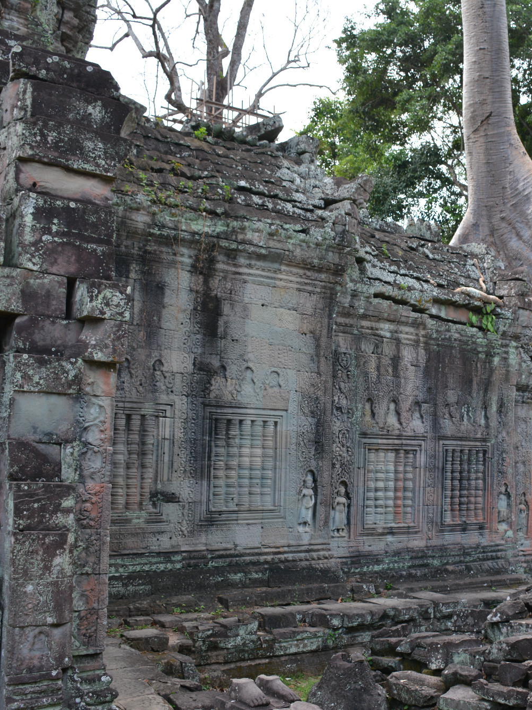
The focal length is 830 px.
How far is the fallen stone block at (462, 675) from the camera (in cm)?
533.6
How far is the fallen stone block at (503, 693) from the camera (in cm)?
498.8
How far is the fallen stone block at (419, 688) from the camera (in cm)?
530.5
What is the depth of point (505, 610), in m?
6.225
